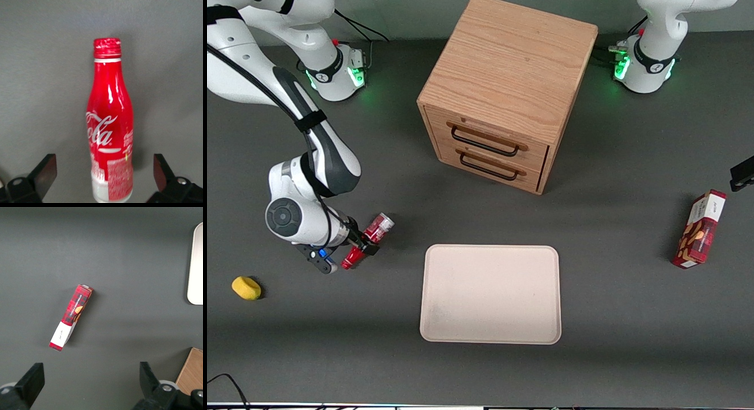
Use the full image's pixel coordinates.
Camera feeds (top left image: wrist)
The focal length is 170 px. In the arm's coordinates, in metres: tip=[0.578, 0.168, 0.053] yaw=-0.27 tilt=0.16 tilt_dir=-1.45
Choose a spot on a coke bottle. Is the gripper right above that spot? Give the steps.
Coke bottle: at (108, 104)
Spot straight below the gripper: (103, 153)
Gap right in the picture ≈ 0.006 m
Gap up in the picture ≈ 0.048 m
Picture right, in the arm's axes = (cos(yaw), sin(yaw)) = (cos(-0.27), sin(-0.27)) = (0.964, -0.267)
Picture up, in the arm's axes = (-sin(yaw), cos(yaw)) = (0.267, 0.964)
Move = gap right × picture right + gap up × picture up = 0.006 × (0.964, -0.267) + 0.048 × (0.267, 0.964) = (0.019, 0.045) m
Goal = tip + move = (0.578, 0.168) + (0.019, 0.045) = (0.597, 0.213) m
Length of the move = √(0.019² + 0.045²) = 0.049 m
Lined up (within 0.02 m)? 0.049 ≥ 0.02, so no
